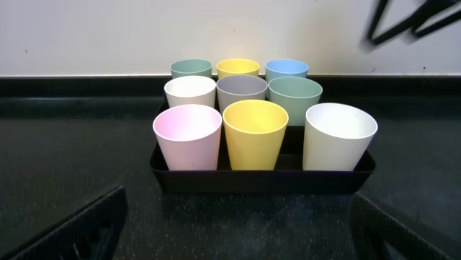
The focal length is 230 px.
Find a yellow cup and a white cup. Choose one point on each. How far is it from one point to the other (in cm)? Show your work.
Yellow cup: at (255, 118), depth: about 29.5 cm
White cup: at (341, 128), depth: about 28.4 cm
Offset in the image plane: about 10.5 cm
Depth offset = 29.5 - 28.4 = 1.1 cm
Straight-line distance = sqrt(offset in the image plane^2 + depth offset^2) = sqrt(10.5^2 + 1.1^2) = 10.6 cm
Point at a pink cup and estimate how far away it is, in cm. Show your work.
Position in the image: (186, 126)
Opposite edges: (187, 105), (187, 170)
Span in the image = 170 - 105 = 65 px
True span: about 7.7 cm
Depth = focal length * true span / span in the image = 230 * 7.7 / 65 = 27.2 cm
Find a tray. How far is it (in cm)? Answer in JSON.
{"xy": [284, 180], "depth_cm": 26.6}
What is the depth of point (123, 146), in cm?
36.8
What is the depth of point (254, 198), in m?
0.28
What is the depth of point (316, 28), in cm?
42.5
